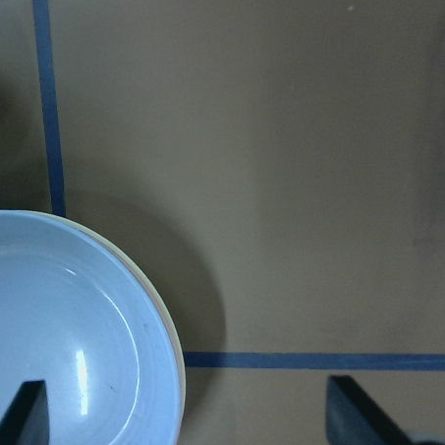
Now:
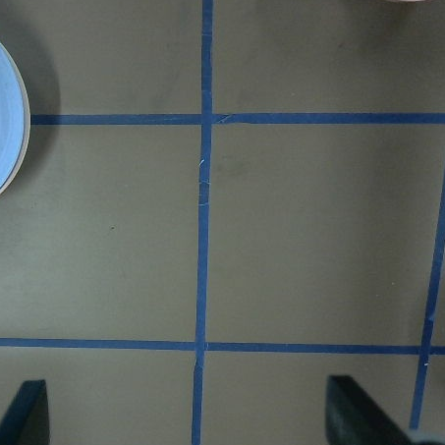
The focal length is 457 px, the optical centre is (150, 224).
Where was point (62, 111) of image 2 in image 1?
[229, 346]
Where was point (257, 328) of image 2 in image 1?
out of view
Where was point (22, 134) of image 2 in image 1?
[175, 404]
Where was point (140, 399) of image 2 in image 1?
out of view
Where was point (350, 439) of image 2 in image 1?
on the gripper
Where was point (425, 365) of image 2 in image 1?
out of view
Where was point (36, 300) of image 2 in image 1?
out of view
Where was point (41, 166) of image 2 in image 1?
[199, 429]
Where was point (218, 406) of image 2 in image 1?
out of view
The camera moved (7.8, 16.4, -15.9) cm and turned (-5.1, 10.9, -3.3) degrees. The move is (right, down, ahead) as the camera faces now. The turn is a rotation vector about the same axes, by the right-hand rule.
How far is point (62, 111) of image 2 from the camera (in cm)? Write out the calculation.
In image 1: (229, 346)
Lens distortion: small
Without the rotation = (229, 346) rotated by (5.1, -10.9, 3.3) degrees = (135, 304)
Parallax in y = 304 - 111 = 193 px
Pixels from centre = 304 - 224 = 80 px
Depth = (focal length * move down - pixels from centre * move ahead) / parallax = (457 * 16.4 - 80 * (-15.9)) / 193 = (7494.8 - (-1272)) / 193 = 8766.8 / 193 = 45.4 cm
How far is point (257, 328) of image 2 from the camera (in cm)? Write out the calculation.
In image 1: out of view, so can't triangulate
Estimated depth ≈ 48.5 cm
